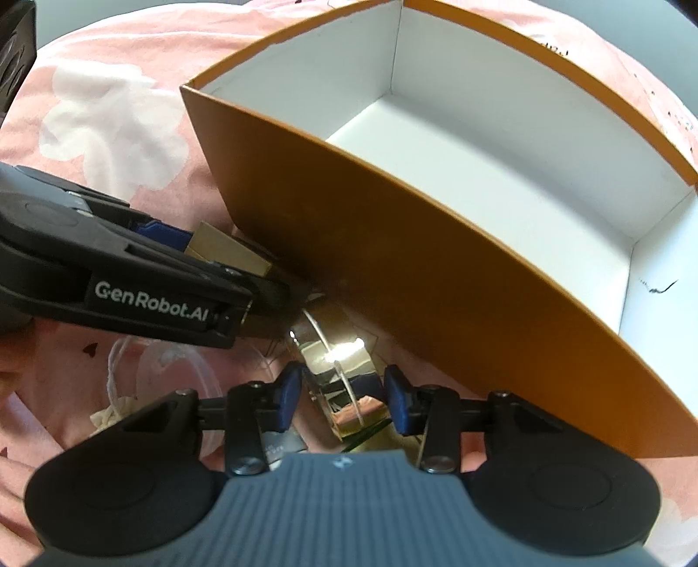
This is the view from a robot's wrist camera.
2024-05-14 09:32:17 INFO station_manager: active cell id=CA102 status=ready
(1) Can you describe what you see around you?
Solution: An open box with a white interior and brown outer sides lies on pink fabric with pale patterns. Below it, my gripper's dark blue-tipped fingers are on either side of a shiny gold and silver object. Another black gripper arm marked GenRobot.AI reaches in from the left.
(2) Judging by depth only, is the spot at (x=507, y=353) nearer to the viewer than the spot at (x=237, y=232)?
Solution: Yes.
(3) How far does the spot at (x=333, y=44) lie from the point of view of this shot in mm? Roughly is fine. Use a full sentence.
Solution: From the lens, the spot at (x=333, y=44) is about 161 millimeters away.
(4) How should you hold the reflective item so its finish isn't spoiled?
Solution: Gently, with light, even pressure
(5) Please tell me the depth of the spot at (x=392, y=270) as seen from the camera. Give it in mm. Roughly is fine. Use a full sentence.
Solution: Measured from the camera, the spot at (x=392, y=270) is 119 millimeters away.
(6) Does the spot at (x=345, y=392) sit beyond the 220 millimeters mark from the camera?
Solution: No.
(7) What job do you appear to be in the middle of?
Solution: Picking up a shiny metallic object
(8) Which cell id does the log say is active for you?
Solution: CA102
